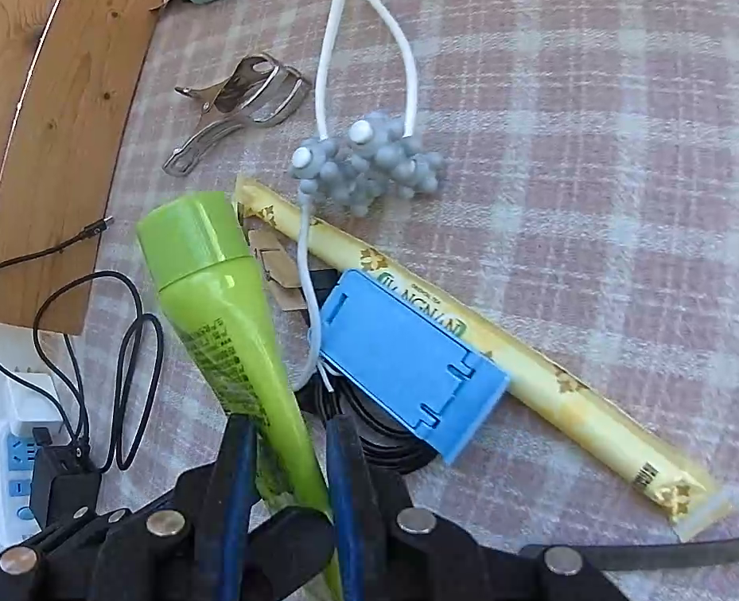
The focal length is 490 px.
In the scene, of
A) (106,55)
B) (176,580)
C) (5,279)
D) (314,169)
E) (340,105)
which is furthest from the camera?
(106,55)

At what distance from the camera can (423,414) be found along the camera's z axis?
0.548ft

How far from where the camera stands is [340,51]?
0.755 ft

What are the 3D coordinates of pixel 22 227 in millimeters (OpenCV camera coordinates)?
(-250, -55, 289)

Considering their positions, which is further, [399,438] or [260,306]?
[399,438]

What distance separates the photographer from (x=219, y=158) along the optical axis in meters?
0.268

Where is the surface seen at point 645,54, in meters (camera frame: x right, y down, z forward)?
(0.112, -0.093, 0.151)

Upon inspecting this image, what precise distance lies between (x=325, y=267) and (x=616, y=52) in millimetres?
153

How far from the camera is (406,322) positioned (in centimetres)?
17.6

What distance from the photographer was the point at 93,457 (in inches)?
12.22

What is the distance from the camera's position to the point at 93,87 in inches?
12.33

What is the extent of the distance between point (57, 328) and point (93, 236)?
7.7 cm

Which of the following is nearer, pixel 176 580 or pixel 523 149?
pixel 176 580

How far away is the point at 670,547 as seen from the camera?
12.8cm

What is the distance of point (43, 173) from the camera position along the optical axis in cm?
29.5

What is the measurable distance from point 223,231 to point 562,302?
116mm

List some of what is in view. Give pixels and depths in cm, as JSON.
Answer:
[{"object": "blue phone stand", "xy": [408, 360], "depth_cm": 17.3}, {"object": "yellow stick packet", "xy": [567, 400], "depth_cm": 14.9}]

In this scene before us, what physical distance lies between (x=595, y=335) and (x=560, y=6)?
0.443ft
